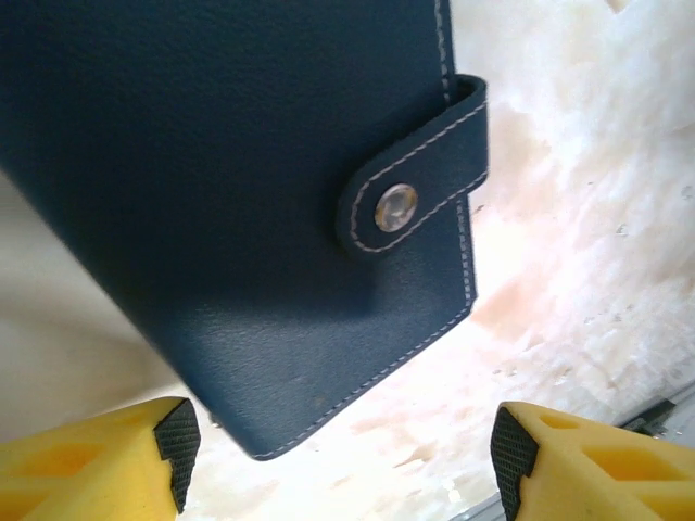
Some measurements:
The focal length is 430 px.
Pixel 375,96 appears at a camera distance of 0.072 m.
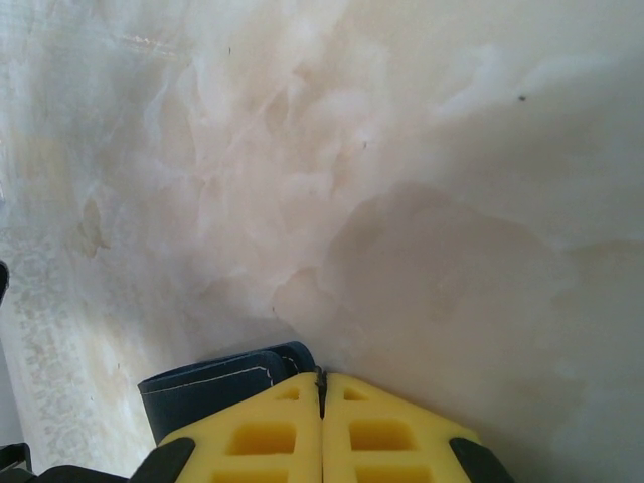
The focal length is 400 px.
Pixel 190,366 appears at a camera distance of 0.125 m.
